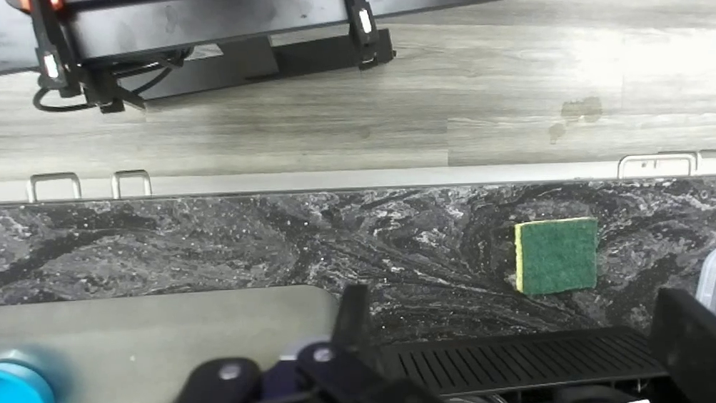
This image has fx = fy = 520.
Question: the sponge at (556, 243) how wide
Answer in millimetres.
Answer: Maybe 84 millimetres.

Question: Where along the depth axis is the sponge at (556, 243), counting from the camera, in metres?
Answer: It's about 0.524 metres away.

